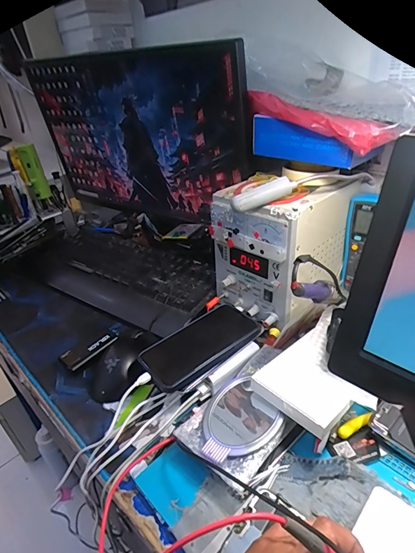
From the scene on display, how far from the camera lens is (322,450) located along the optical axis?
396 mm

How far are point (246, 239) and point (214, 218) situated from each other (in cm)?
6.5

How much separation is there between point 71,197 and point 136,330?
2.369ft

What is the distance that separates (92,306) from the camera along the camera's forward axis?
2.240 feet

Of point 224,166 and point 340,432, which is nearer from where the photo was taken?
point 340,432

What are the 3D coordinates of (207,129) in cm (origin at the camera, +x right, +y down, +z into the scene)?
(-0.1, -25.6, 62.2)

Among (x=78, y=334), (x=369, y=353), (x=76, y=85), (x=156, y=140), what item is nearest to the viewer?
(x=369, y=353)

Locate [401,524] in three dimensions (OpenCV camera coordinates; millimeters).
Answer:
(176, 225, 325)

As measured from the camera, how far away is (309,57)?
57.7 centimetres

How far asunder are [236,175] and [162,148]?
0.178m

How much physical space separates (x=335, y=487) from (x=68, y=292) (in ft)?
1.895

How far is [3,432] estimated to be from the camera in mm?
1308

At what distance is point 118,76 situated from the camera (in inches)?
27.61

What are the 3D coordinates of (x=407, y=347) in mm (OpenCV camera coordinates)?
(94, 33, 168)

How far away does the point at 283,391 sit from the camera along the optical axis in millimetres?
398

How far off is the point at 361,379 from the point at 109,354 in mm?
411

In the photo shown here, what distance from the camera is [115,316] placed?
65.3 centimetres

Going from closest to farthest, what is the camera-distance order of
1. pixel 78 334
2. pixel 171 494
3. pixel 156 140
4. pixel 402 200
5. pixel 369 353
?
pixel 402 200
pixel 369 353
pixel 171 494
pixel 78 334
pixel 156 140

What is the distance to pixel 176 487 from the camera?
0.383 m

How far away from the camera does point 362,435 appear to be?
0.405 meters

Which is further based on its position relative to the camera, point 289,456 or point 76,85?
point 76,85

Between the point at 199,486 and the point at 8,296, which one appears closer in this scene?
the point at 199,486

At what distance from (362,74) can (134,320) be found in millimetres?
534
